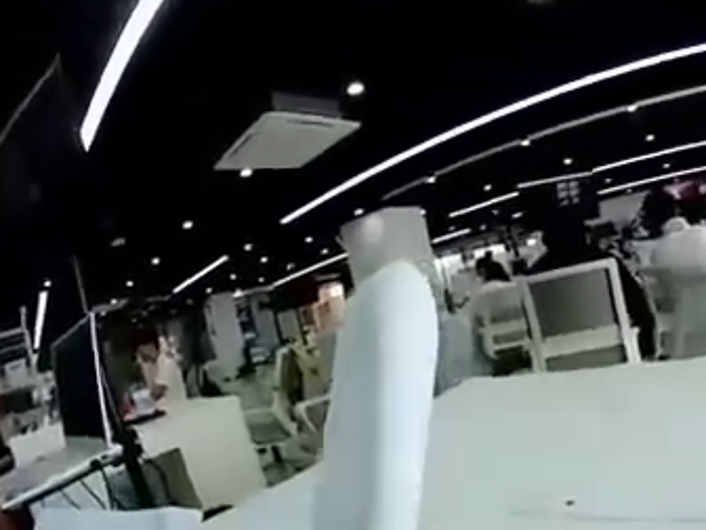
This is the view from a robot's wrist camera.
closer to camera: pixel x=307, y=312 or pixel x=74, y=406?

pixel x=74, y=406

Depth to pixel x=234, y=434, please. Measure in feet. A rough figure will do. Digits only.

7

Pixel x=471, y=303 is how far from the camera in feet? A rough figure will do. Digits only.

12

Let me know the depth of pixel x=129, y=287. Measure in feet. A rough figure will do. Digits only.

19

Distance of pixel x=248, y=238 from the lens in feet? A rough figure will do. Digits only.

19

